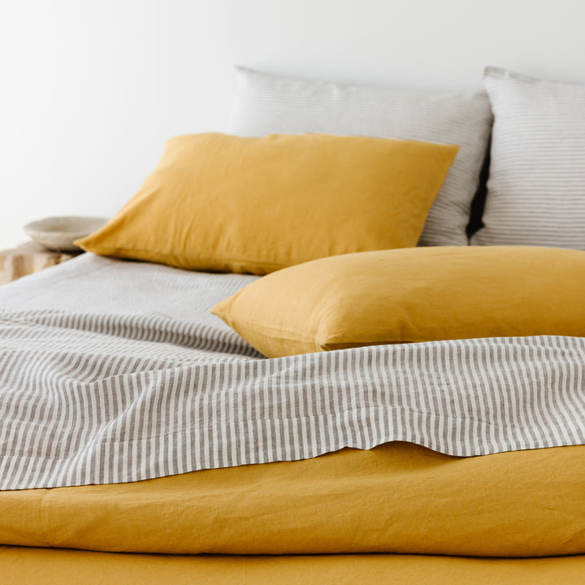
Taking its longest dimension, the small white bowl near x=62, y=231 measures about 0.6 feet.
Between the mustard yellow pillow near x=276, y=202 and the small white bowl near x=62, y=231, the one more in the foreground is the mustard yellow pillow.
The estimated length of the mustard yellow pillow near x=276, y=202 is 2.4 feet.
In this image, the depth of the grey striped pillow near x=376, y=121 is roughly 7.8 feet.
